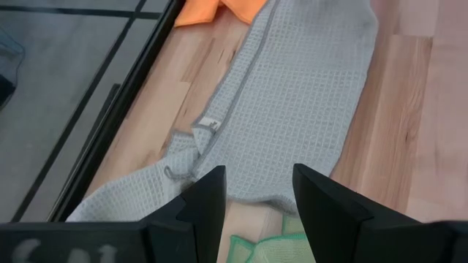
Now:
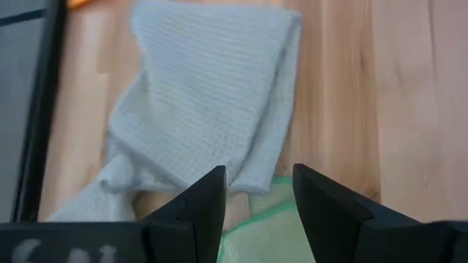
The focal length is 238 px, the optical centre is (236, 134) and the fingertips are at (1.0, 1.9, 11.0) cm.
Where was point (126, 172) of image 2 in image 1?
[188, 164]
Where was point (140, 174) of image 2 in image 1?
[197, 169]
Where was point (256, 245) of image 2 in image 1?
[282, 257]
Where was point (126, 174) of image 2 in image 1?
[187, 165]
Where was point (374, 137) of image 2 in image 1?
[404, 202]
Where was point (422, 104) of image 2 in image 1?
[453, 188]
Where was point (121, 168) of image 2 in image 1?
[184, 160]
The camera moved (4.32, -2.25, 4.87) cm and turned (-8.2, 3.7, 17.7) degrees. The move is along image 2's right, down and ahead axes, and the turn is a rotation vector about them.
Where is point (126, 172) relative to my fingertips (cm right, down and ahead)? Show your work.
Same point in image 1: (188, 164)
Lens distortion: small
Without the rotation = (188, 164) rotated by (8.2, -3.7, -17.7) degrees = (179, 146)
Shift in x = 179 - 126 = 53 px
Pixels from centre = 179 - 236 = -57 px
Depth = (focal length * move right - pixels from centre * move ahead) / shift = (238 * 4.32 - (-57) * 4.87) / 53 = (1028.16 - (-277.59)) / 53 = 1305.75 / 53 = 24.6 cm
Right of the camera = (x - centre x) * depth / focal length = (126 - 236) * 24.6 / 238 = -11.4 cm
Down from the camera = (y - centre y) * depth / focal length = (172 - 134) * 24.6 / 238 = 3.9 cm
From the fingertips = (right, down, depth) - fingertips = (-11.4, 3.9, 24.6) - (1.0, 1.9, 11.0) = (-12.4, 2.0, 13.6) cm
Is that point where the fingertips would close? no
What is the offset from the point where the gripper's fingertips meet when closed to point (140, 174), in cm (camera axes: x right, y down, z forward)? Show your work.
Same point in image 1: (197, 169)
Lens distortion: small
Without the rotation = (197, 169) rotated by (8.2, -3.7, -17.7) degrees = (189, 148)
Shift in x = 189 - 140 = 49 px
Pixels from centre = 189 - 236 = -47 px
Depth = (focal length * move right - pixels from centre * move ahead) / shift = (238 * 4.32 - (-47) * 4.87) / 49 = (1028.16 - (-228.89)) / 49 = 1257.05 / 49 = 25.7 cm
Right of the camera ≈ -10.4 cm
Down from the camera ≈ 4.5 cm
From the fingertips = (right, down, depth) - fingertips = (-10.4, 4.5, 25.7) - (1.0, 1.9, 11.0) = (-11.4, 2.6, 14.7) cm
Is that point where the fingertips would close? no
